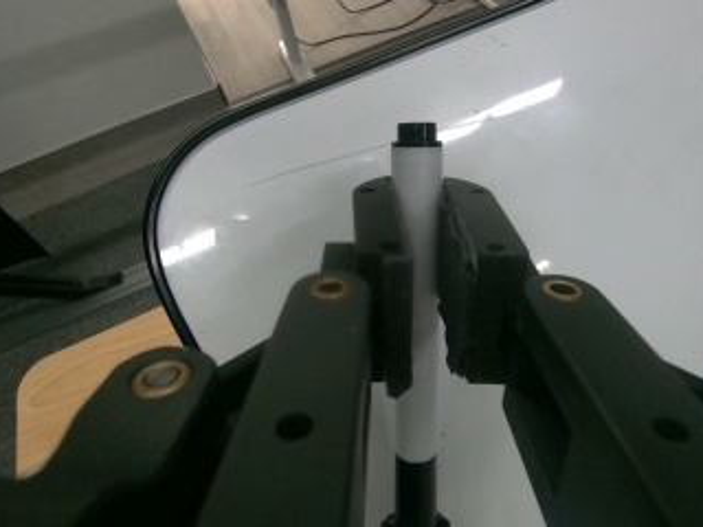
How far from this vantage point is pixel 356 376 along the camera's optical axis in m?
0.061

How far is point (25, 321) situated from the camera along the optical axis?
119.7cm

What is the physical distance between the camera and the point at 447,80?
125 millimetres

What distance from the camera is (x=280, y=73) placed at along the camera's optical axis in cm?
155.9

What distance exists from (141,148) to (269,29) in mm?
575

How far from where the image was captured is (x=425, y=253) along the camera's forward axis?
0.105m

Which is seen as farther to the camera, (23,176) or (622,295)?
(23,176)

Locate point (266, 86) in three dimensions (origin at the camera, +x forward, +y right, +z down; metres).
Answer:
(1.529, -0.265, -0.562)

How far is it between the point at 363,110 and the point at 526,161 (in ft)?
0.154

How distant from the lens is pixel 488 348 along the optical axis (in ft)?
0.279

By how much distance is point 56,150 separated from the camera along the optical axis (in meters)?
1.440

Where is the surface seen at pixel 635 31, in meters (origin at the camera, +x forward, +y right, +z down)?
(0.132, 0.083, -0.068)

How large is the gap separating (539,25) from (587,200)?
2.00 inches

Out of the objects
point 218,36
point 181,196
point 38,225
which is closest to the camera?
point 181,196

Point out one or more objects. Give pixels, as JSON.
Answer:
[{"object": "white marker", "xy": [418, 275]}]

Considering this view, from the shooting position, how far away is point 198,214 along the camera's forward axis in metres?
0.117

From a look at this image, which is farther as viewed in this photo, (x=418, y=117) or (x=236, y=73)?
(x=236, y=73)

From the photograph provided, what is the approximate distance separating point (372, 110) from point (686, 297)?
11.0 cm
